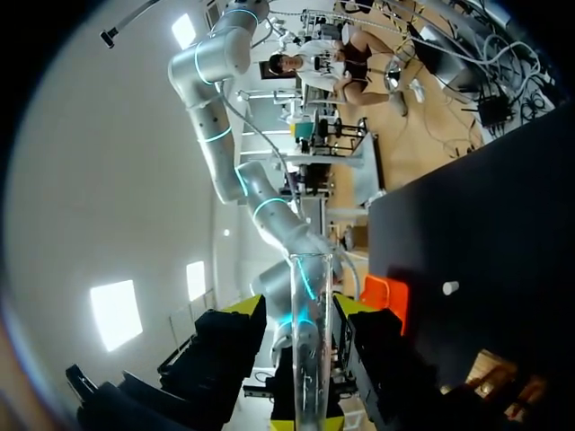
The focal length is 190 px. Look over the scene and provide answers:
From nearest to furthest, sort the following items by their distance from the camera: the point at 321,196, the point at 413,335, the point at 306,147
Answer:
the point at 413,335, the point at 306,147, the point at 321,196

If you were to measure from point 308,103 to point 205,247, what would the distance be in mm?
3644

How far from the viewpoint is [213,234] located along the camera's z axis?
357.3 cm

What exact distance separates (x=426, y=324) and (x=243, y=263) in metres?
5.061

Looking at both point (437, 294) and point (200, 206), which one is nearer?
point (437, 294)

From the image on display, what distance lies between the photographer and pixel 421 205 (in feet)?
1.146

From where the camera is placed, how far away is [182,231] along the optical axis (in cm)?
250.3

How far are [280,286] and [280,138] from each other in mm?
5558

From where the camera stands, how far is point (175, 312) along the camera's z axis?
2.038 m

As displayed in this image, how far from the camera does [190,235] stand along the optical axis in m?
2.732

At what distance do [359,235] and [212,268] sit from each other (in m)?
2.888

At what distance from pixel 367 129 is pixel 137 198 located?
2.916 metres

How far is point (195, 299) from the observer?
8.817ft

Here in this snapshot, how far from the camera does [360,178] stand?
7.792 feet

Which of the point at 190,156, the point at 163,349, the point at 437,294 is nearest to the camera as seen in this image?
the point at 437,294

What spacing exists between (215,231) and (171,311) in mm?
1948

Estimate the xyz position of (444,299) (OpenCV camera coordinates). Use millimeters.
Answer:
(273, 139, 257)

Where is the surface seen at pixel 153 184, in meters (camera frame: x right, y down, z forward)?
(-1.708, -0.482, 1.755)

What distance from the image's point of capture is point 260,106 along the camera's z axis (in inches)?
199.04

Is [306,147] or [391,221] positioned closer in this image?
[391,221]

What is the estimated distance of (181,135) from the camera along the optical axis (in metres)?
2.263

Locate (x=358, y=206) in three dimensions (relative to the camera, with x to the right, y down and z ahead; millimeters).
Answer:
(846, -261, 2527)

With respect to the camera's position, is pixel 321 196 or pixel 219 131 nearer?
pixel 219 131
